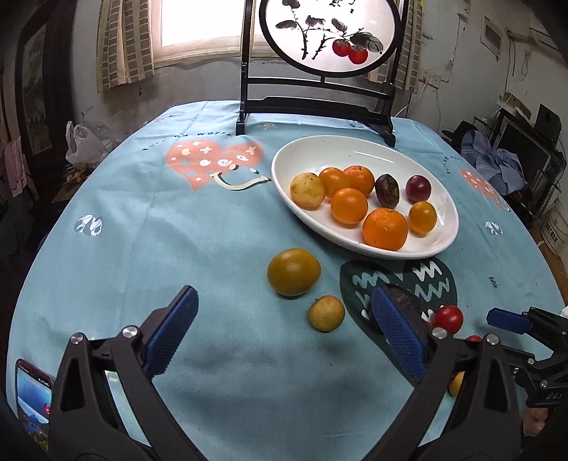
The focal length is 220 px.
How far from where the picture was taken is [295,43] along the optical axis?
34.7 cm

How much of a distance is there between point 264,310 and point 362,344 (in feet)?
0.274

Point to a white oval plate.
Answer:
[448, 209]

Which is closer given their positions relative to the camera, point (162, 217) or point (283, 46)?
point (162, 217)

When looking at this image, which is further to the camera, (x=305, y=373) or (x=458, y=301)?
(x=458, y=301)

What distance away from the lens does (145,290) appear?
0.156 m

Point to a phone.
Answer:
(32, 400)

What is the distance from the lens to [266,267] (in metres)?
0.189

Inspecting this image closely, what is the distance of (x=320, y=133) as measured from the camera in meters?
0.420

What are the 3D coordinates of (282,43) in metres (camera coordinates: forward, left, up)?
(0.350, 0.005, 0.392)

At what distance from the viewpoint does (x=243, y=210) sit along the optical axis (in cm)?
23.6

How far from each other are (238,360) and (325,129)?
0.455 m

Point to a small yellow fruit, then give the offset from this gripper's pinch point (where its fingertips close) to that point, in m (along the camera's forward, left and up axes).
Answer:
(326, 313), offset (0.014, -0.030, -0.029)

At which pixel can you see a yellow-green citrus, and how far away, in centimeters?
(293,271), 15.7 centimeters

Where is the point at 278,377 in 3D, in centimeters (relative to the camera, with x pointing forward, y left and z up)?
(12.5, 0.4, -10.6)

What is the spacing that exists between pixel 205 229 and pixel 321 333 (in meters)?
0.148

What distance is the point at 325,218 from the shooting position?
0.233 meters

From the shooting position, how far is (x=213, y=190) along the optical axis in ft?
0.842

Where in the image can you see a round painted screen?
(326, 35)

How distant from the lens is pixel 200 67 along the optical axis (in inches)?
31.64

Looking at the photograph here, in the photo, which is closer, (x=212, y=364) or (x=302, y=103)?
(x=212, y=364)

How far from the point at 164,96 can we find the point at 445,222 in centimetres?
124.7
